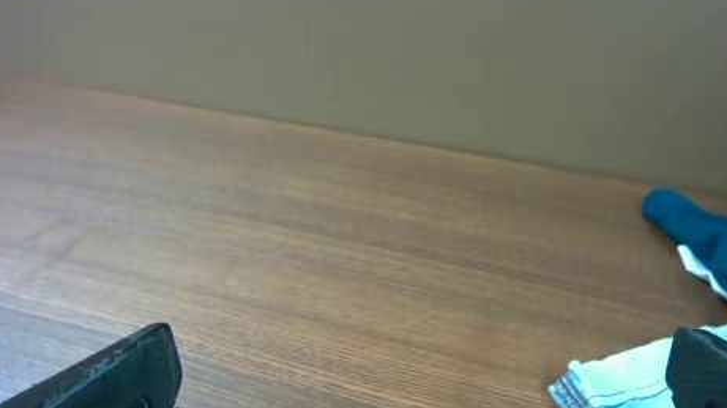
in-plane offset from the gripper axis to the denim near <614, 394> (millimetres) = 106 right, 180 down
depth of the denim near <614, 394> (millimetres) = 303
